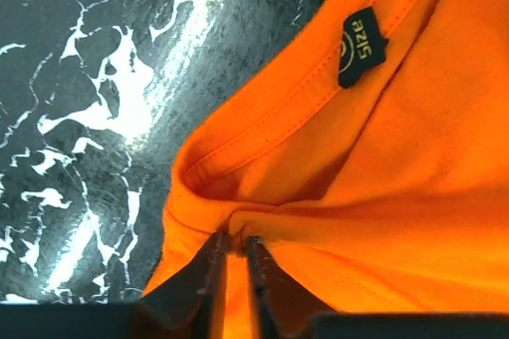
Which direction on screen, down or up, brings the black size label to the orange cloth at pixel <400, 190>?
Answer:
down
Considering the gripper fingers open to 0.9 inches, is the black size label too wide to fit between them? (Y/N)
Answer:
N
